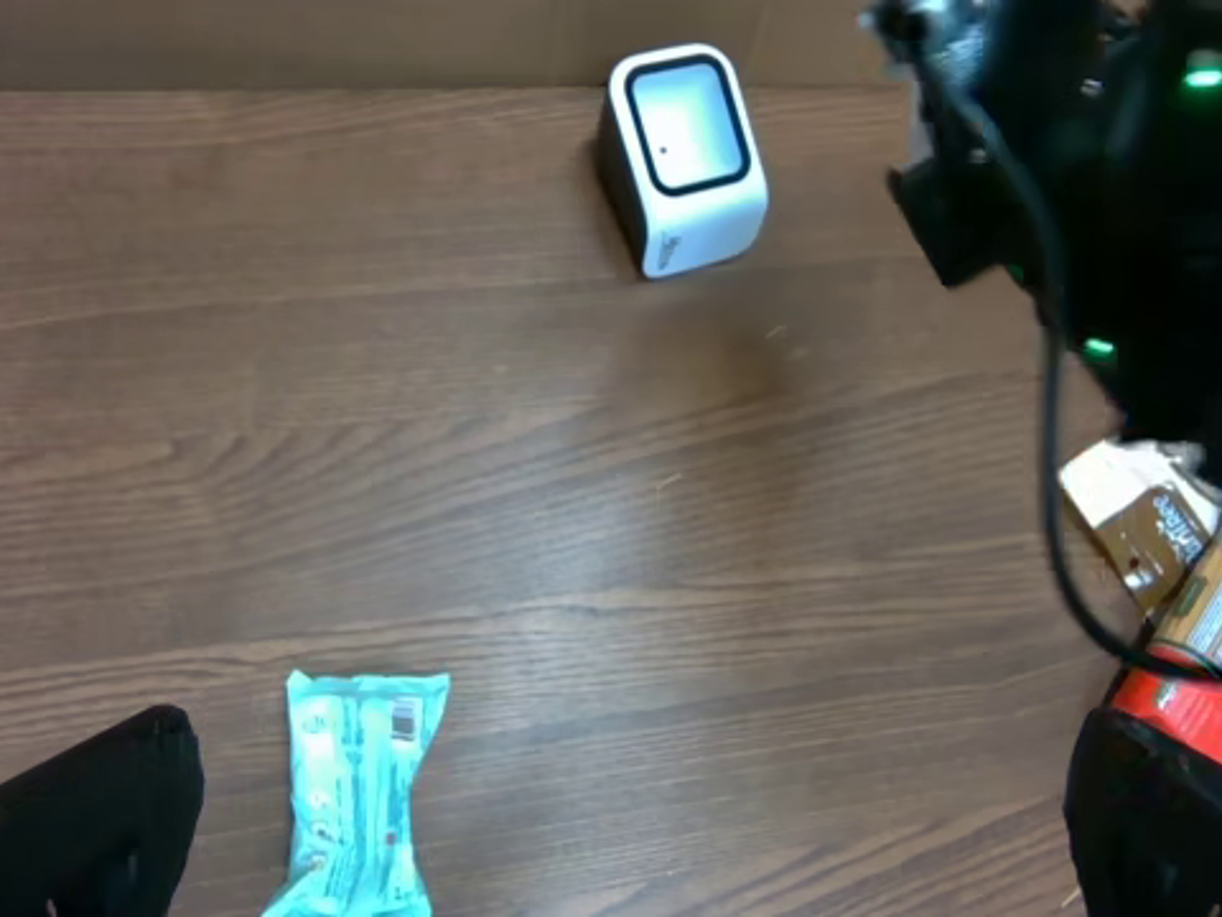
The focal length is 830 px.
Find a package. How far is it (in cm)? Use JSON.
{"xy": [365, 722], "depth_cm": 43.9}
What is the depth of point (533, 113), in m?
0.606
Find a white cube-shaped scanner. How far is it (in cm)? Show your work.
Location: (681, 169)
Edge pixels: (647, 52), (707, 262)
Size in pixels = √((707 − 647)² + (262 − 52)²) = 218 px
True size ≈ 13.9 cm
Distance from the camera = focal length × true size / size in pixels = 830 × 13.9 / 218 = 52.9 cm
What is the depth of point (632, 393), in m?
0.551
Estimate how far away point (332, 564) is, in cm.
48.5
